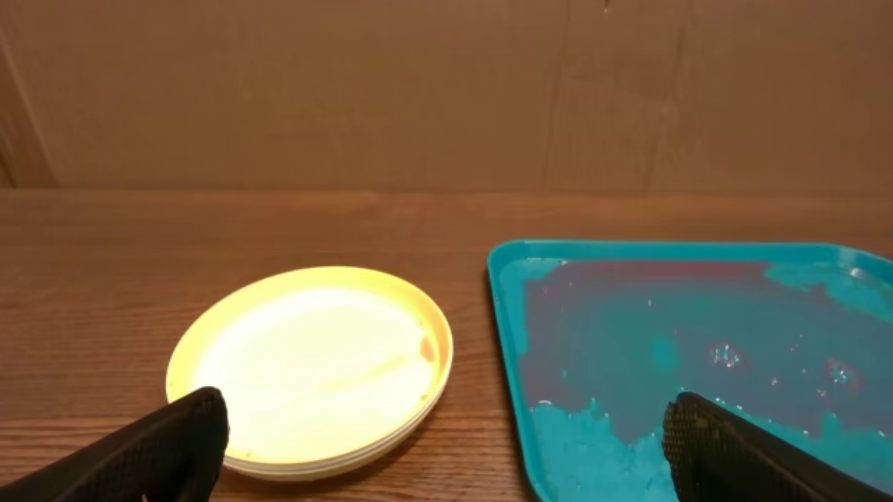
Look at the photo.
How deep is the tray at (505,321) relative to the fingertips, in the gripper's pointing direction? 0.24 metres
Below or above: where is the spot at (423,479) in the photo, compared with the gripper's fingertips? below
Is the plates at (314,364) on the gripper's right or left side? left
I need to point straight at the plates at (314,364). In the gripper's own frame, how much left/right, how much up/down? left 0.10 metres; down 0.14 metres
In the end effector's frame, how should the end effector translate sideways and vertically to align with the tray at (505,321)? right 0.05 metres; down 0.14 metres
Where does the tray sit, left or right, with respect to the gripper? right
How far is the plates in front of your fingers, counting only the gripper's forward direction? 0.18 metres
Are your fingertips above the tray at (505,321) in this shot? no
